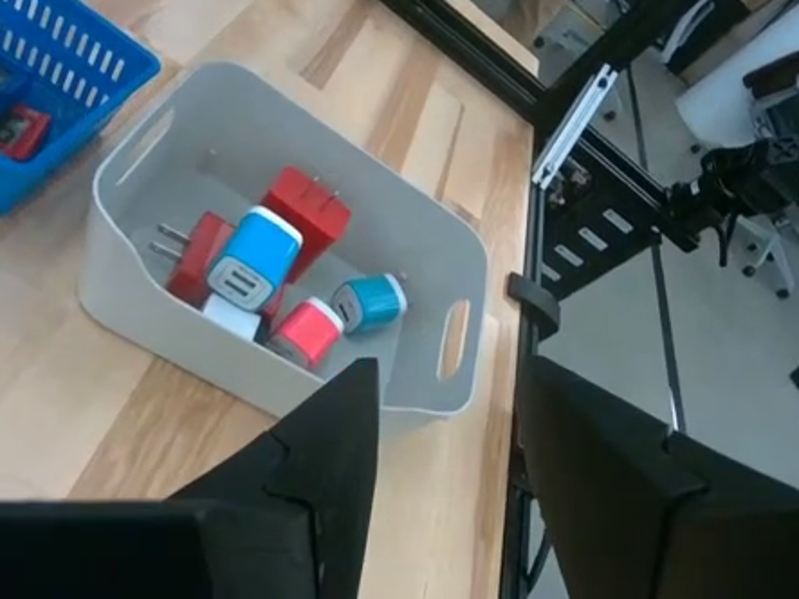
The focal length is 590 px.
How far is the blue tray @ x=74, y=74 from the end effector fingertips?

Roughly 0.319 m

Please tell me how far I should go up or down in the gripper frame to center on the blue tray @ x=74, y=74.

0.053 m up

